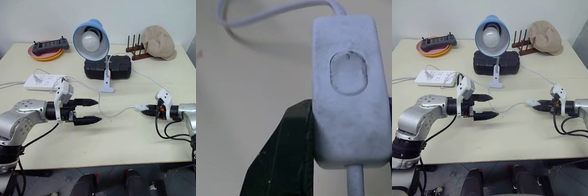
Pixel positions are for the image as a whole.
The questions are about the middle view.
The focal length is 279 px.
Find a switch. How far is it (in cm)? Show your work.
Pixel: (349, 89)
Edges: (330, 72), (366, 72)
Span in the image = 366 - 330 = 36 px
Physical span: about 1.2 cm
Depth = focal length * physical span / span in the image = 279 * 1.2 / 36 = 9.3 cm
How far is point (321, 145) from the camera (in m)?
0.080
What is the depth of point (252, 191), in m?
0.061
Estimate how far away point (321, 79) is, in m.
0.089
